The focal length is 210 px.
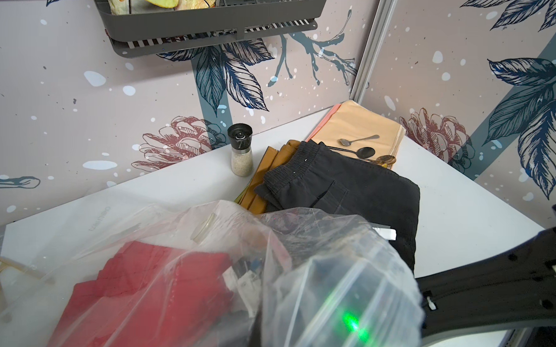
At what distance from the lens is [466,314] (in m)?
0.181

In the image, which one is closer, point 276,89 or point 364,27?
point 276,89

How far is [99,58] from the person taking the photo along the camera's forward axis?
418 mm

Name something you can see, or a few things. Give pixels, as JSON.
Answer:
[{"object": "round valve disc", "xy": [204, 227]}]

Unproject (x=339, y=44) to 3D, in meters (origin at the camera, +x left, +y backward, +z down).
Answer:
(-0.225, -0.761, -0.444)

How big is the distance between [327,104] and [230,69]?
46.5 cm

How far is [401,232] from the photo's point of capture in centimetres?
36.7

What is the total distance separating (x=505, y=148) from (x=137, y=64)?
0.984 meters

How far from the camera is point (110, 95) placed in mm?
465

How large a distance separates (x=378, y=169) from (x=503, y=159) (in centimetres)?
49.2

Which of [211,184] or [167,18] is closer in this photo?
[167,18]

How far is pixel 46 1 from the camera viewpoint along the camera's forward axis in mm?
339

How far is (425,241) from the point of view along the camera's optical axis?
19.80 inches

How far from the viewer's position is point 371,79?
2.831 ft

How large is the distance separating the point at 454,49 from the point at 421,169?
0.340m

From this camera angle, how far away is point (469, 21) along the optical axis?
56.2 centimetres

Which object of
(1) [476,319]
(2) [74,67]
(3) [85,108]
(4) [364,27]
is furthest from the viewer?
(4) [364,27]

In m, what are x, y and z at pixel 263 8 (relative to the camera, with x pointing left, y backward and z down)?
(0.025, -0.361, -0.271)
